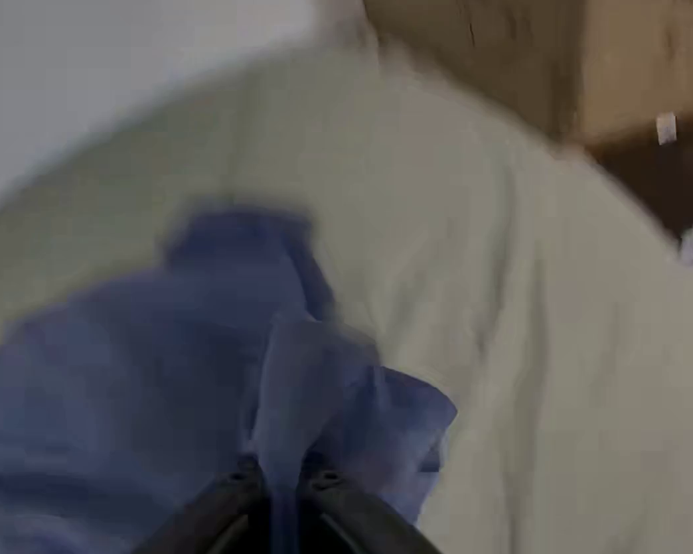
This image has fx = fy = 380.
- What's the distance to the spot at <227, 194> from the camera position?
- The spot at <227, 194> sits about 39 cm away.
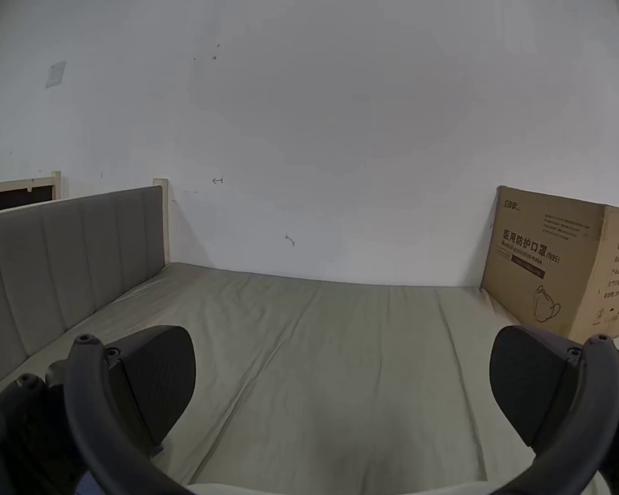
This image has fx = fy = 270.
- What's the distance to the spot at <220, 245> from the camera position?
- The spot at <220, 245> sits about 116 cm away.
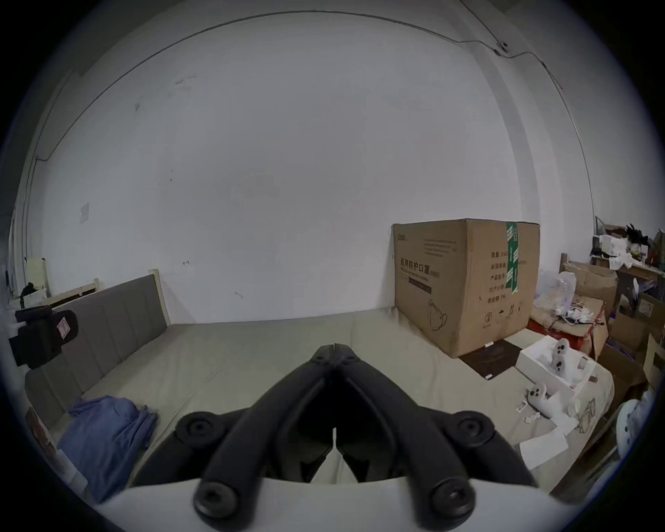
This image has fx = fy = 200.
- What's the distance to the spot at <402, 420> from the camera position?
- The spot at <402, 420> sits about 5 cm away.
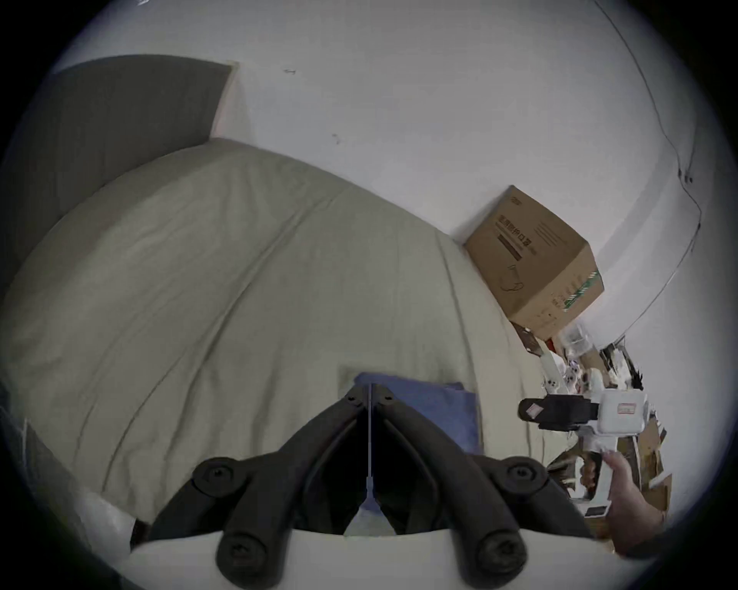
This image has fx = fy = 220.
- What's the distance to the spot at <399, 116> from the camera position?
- The spot at <399, 116> sits about 75 cm away.
